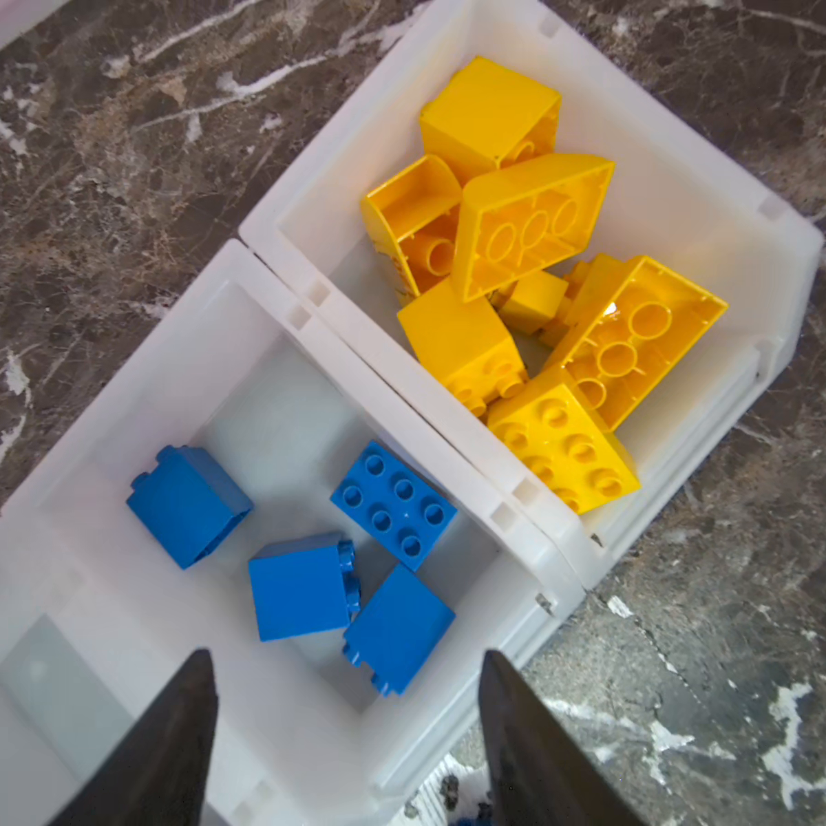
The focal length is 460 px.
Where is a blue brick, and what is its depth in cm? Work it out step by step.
Pixel: (394, 634)
Edge pixels: (370, 667), (429, 590)
Span in the image = √((429 - 370)² + (667 - 590)²) = 97 px
True span ≈ 4.1 cm
Distance = focal length · true span / span in the image = 460 · 4.1 / 97 = 19.4 cm
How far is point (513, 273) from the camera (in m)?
0.170
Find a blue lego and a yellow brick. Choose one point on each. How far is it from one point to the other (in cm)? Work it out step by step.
Blue lego: at (188, 500), depth ≈ 19.6 cm
Yellow brick: at (551, 428), depth ≈ 16.4 cm
Offset in the image plane ≈ 14.2 cm
Depth offset = 19.6 - 16.4 = 3.2 cm
Total distance = √(offset in the image plane² + depth offset²) = √(14.2² + 3.2²) = 14.6 cm
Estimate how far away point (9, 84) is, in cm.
25.6
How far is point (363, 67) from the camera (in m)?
0.238
